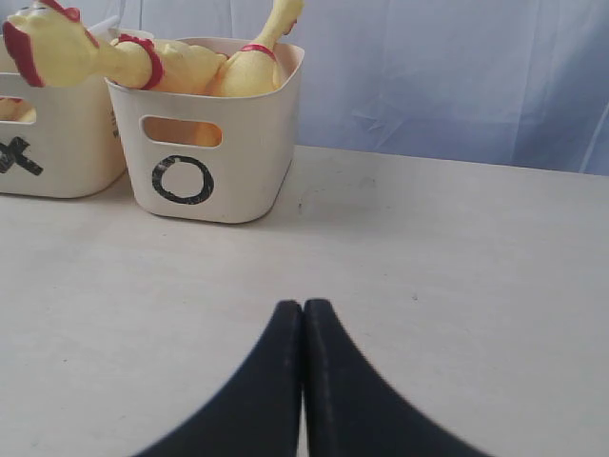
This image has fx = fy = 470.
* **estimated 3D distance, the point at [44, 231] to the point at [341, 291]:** 310mm.
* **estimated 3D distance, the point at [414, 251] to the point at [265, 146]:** 186mm.
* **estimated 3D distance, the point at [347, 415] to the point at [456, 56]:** 735mm.
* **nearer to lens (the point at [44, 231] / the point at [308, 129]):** The point at [44, 231].
